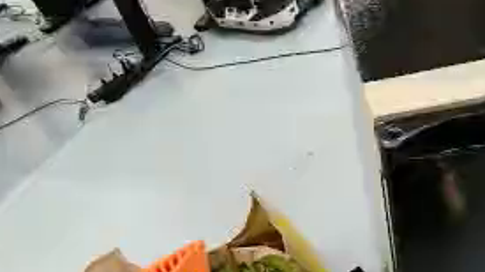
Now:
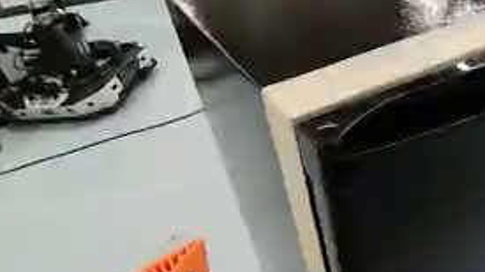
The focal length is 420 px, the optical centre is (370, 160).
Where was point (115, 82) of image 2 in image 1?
[293, 5]
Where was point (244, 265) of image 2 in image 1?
[361, 193]
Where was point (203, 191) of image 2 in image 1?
[343, 120]
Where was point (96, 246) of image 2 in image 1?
[254, 145]
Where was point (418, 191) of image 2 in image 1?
[468, 191]
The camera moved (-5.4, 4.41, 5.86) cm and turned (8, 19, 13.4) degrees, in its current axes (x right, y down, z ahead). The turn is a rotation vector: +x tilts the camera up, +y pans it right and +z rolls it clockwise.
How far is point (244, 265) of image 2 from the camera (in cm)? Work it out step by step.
Same point in image 1: (361, 193)
Lens distortion: small
With the camera's turn undone = (361, 193) rotated by (-8, -19, -13.4) degrees = (231, 276)
Disparity in x = 231 - 244 = -13 px
Pixels from centre = 231 - 370 = -139 px
Depth = (focal length · move right - pixels from centre · move ahead) / disparity = (420 · (-5.4) - (-139) · 5.86) / (-13) = (-2268 - (-814.54)) / (-13) = -1453.46 / (-13) = 111.8 cm
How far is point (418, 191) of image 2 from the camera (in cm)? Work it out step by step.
Same point in image 1: (468, 191)
Lens distortion: small
With the camera's turn undone = (468, 191) rotated by (-8, -19, -13.4) degrees = (340, 242)
Disparity in x = 340 - 418 = -78 px
Pixels from centre = 340 - 370 = -30 px
Depth = (focal length · move right - pixels from centre · move ahead) / disparity = (420 · (-5.4) - (-30) · 5.86) / (-78) = (-2268 - (-175.8)) / (-78) = -2092.2 / (-78) = 26.8 cm
